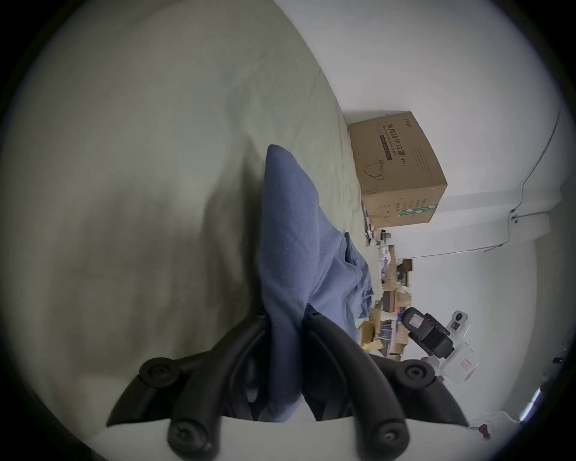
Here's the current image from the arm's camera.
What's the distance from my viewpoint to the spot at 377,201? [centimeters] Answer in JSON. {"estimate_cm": 84.8}
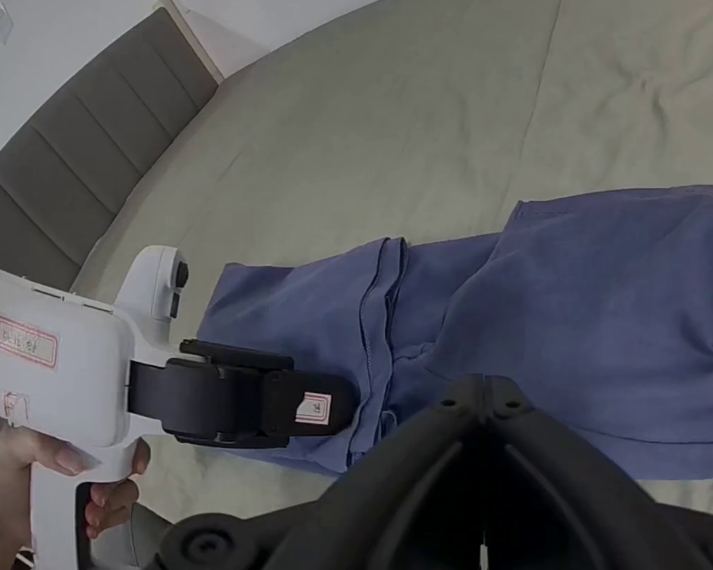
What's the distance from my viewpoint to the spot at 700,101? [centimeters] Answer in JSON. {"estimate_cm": 22.1}
